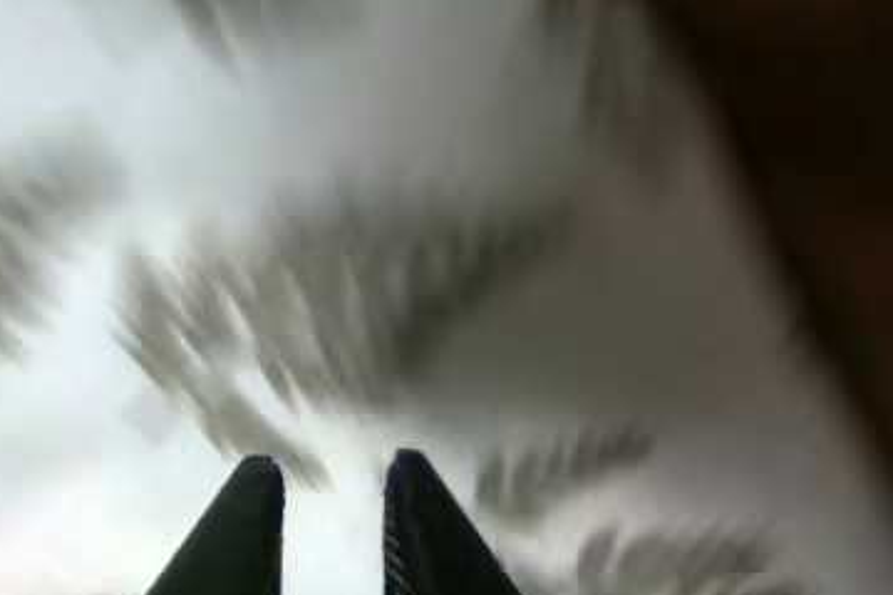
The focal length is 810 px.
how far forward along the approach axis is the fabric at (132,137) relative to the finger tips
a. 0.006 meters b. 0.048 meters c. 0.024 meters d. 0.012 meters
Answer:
b
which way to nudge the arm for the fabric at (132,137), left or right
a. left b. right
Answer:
a
